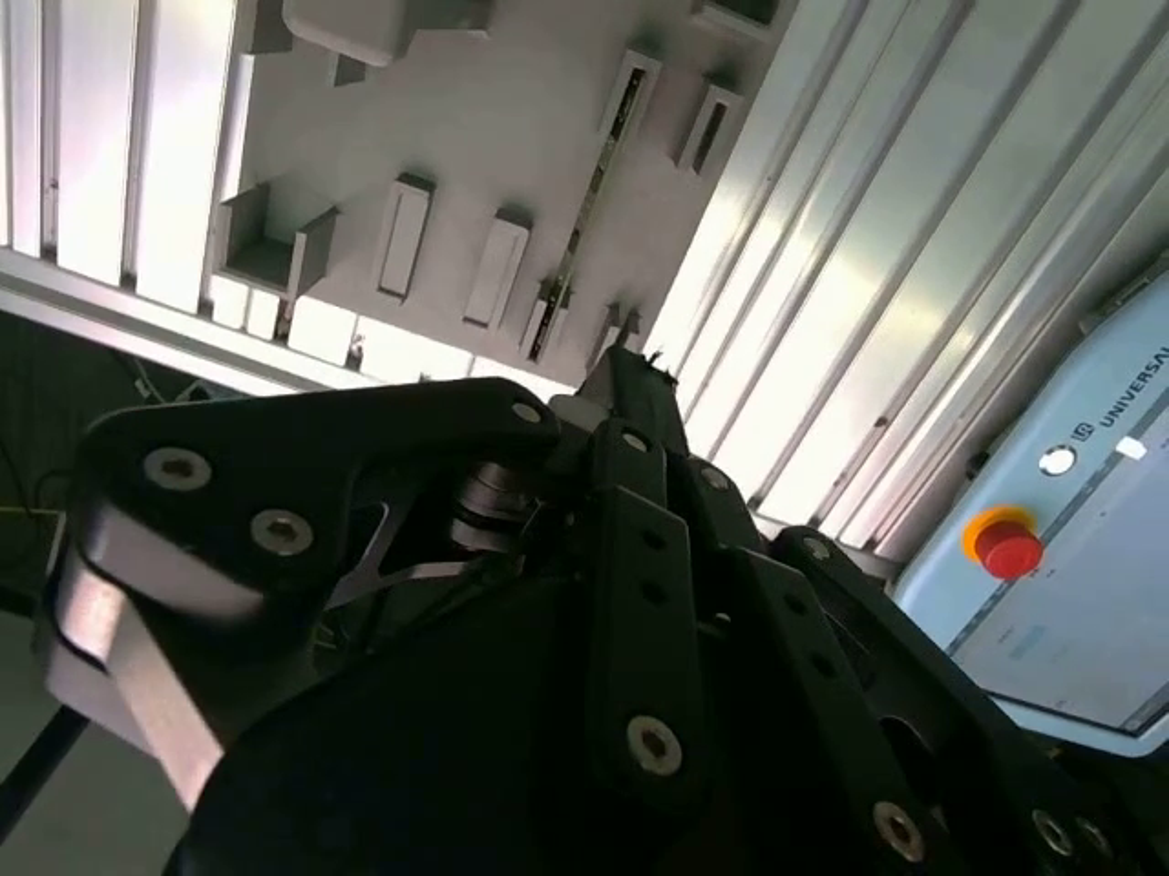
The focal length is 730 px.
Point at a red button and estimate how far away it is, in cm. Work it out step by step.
Position in the image: (1009, 552)
Edge pixels: (987, 529), (1029, 571)
Span in the image = sqrt((1029 - 987)**2 + (571 - 529)**2) = 59 px
Real span ~ 2.9 cm
Distance = focal length * real span / span in the image = 730 * 2.9 / 59 = 35.9 cm
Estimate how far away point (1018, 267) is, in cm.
34.8
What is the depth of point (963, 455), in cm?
40.0
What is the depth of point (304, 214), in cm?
34.0
